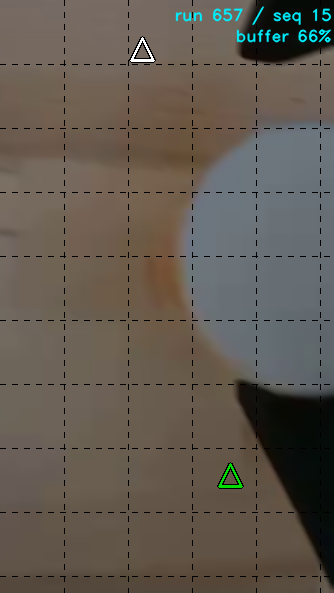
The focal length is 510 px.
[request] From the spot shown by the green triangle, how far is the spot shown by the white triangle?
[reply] 4.9 inches
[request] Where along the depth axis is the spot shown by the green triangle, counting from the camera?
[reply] 5.8 inches
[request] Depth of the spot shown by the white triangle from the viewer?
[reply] 5.5 inches
